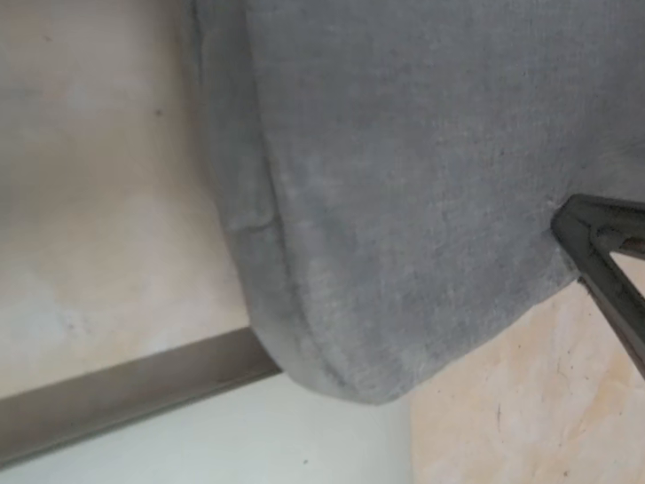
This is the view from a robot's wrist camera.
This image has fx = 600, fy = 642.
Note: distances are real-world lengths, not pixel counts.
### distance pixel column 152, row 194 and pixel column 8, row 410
4.8 centimetres

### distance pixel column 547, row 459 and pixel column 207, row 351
17.3 centimetres

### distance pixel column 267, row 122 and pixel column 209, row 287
4.2 centimetres

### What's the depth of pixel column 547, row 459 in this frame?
25.6 centimetres

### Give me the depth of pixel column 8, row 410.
14.4 centimetres

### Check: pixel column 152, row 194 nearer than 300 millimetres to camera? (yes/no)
yes

